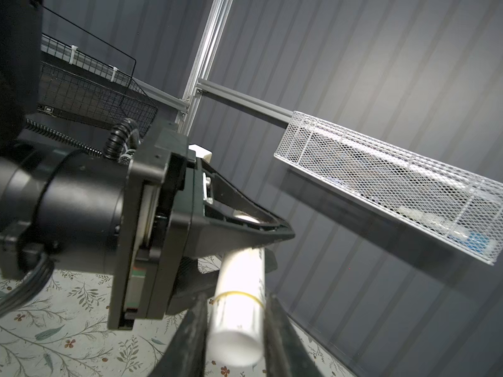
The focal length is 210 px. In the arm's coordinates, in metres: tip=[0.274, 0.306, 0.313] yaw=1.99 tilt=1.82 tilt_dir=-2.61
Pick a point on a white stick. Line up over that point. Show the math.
White stick: pixel (240, 286)
Going straight down, the gripper lands at: (234, 304)
Gap right in the picture ≈ 0.000 m
Gap up in the picture ≈ 0.005 m
Picture right, in the arm's axes = (cos(yaw), sin(yaw)) = (cos(1.99), sin(1.99)) = (-0.407, 0.913)
Picture up, in the arm's axes = (-sin(yaw), cos(yaw)) = (-0.913, -0.407)
Move = gap right * picture right + gap up * picture up = 0.000 * (-0.407, 0.913) + 0.005 * (-0.913, -0.407) = (-0.005, -0.002) m
Target = tip + move = (0.274, 0.306) + (-0.005, -0.002) = (0.269, 0.304) m
Length of the move = sqrt((-0.005)^2 + (-0.002)^2) = 0.005 m
Lined up before the move (within 0.02 m)? 0.005 < 0.02, so yes
